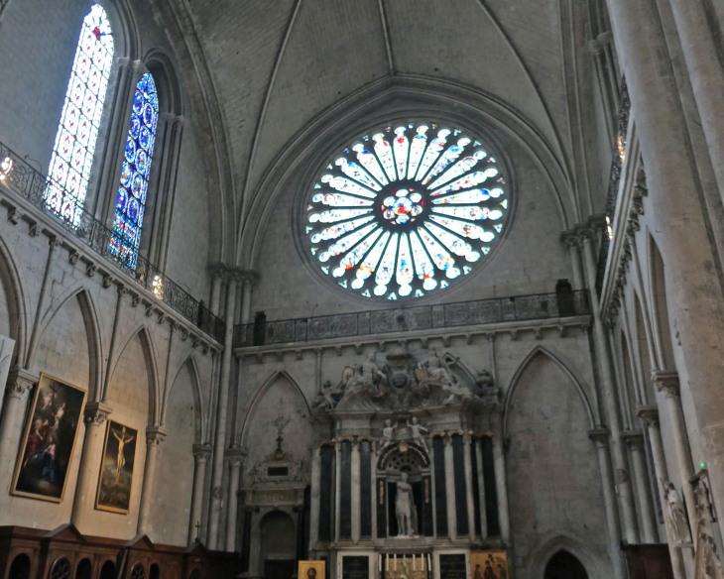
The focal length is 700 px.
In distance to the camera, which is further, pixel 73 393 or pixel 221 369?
pixel 221 369

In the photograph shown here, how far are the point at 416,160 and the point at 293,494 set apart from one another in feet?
27.5

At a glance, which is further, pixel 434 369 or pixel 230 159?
pixel 230 159

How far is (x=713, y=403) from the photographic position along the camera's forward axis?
208 inches

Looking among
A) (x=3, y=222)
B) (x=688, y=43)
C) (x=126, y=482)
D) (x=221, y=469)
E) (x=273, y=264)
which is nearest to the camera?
(x=688, y=43)

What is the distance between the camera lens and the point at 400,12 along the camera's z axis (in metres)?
16.4

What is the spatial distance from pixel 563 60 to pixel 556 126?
4.98 feet

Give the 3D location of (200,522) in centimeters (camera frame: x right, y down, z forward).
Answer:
(-311, 451, 1352)

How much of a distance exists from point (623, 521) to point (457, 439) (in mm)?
3104

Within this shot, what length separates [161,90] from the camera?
15164mm

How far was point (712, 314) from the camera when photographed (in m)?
5.50

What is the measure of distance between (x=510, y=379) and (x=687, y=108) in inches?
320

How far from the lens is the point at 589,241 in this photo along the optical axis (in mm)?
14312

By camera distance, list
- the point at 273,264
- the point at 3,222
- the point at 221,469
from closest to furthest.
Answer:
1. the point at 3,222
2. the point at 221,469
3. the point at 273,264

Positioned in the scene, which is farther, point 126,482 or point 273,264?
point 273,264

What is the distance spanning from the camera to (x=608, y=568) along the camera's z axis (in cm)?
1207

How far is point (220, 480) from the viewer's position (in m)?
14.0

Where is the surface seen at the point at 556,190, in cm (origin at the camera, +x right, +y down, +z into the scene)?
(428, -217, 1538)

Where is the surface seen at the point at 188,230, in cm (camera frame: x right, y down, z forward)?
(-377, -129, 1528)

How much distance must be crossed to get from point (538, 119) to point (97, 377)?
1074cm

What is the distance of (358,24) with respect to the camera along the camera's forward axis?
1661cm

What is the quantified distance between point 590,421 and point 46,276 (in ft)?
31.7

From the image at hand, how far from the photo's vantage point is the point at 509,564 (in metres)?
12.0
